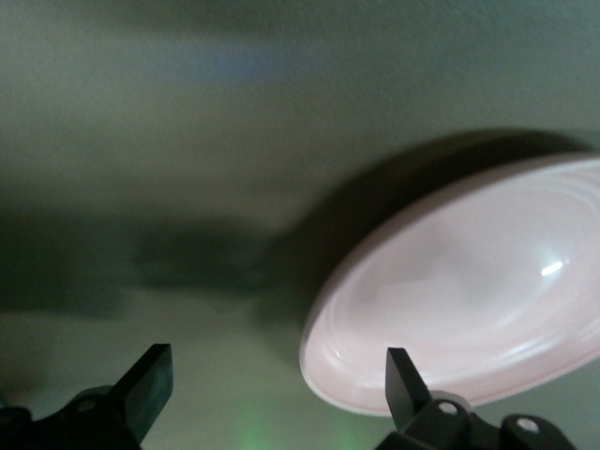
more distant of the point at (94, 126) / the point at (217, 377): the point at (217, 377)
camera-to-point at (551, 139) distance: 14 cm
sensor-to-point at (126, 26) distance: 10 cm
the point at (123, 141) camera depth: 12 cm
the point at (134, 118) depth from viewpoint: 11 cm
